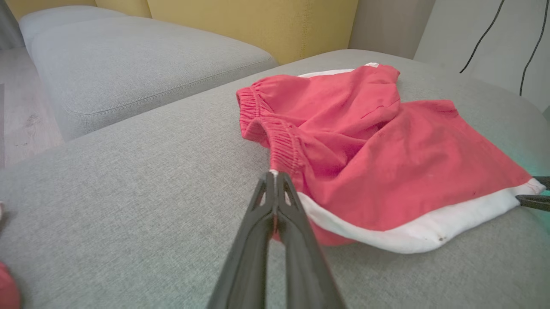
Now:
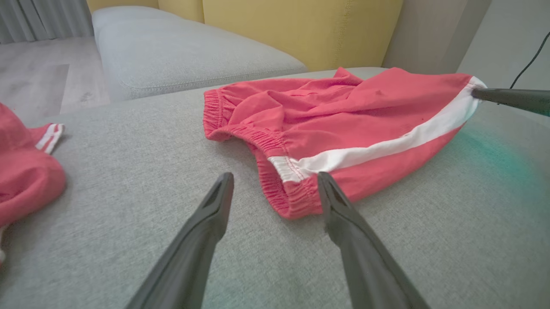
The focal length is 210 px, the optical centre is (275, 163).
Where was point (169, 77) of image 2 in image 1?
[124, 94]
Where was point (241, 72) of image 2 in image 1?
[205, 74]
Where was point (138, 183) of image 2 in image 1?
[116, 276]
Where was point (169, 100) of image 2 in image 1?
[130, 134]
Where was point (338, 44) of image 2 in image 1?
[304, 29]
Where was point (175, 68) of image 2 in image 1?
[128, 82]
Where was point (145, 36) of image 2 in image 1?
[85, 44]
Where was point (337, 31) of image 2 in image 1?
[302, 15]
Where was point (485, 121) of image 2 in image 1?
[468, 102]
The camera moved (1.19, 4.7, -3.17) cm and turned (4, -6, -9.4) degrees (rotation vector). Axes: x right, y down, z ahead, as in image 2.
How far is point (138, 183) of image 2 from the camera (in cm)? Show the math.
In image 1: (116, 276)
Lens distortion: too large to triangulate
Depth by eye ≈ 16.1 cm
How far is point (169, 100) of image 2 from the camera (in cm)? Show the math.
In image 1: (130, 134)
Lens distortion: small
Without the rotation = (130, 134) rotated by (-4, 6, 9.4) degrees = (166, 130)
Disparity in y = 130 - 100 = 30 px
Pixels from centre = 130 - 163 = -33 px
Depth = (focal length · move down - pixels from centre · move ahead) / disparity = (210 · 4.7 - (-33) · (-3.17)) / 30 = (987 - 104.61) / 30 = 882.39 / 30 = 29.4 cm
